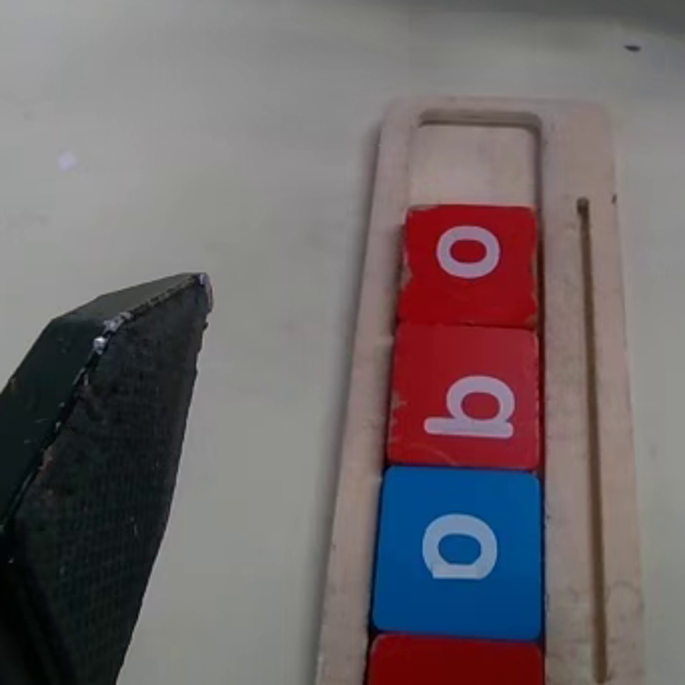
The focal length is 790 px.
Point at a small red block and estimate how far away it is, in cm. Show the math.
Location: (423, 677)
Edge pixels: (369, 678), (543, 678)
Span in pixels = 543 - 369 = 174 px
True span: about 3.0 cm
Distance from the camera = focal length * true span / span in pixels = 790 * 3.0 / 174 = 13.6 cm
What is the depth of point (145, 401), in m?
0.08
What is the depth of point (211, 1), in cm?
24.1
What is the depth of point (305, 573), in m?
0.15
